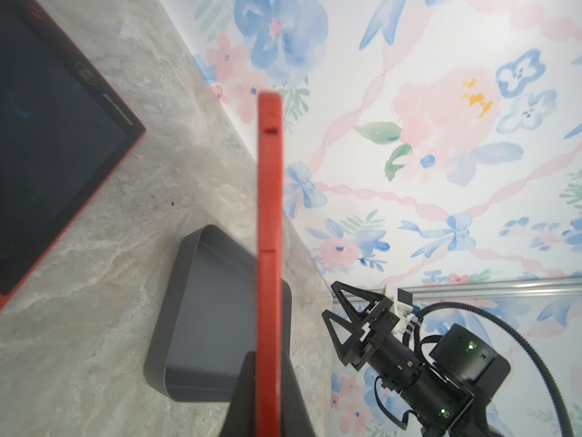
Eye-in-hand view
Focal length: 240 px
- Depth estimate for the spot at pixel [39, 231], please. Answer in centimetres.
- Maybe 17.6 cm.
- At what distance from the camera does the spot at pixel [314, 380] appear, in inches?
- Roughly 24.3 in from the viewpoint.
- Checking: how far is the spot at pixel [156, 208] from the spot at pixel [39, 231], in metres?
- The distance is about 0.116 m.
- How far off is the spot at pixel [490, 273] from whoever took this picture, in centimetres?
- Somewhere near 76.2 cm.
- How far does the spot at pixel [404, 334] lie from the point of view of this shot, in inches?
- 15.5 in, roughly.
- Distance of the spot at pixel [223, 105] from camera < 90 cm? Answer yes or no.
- yes
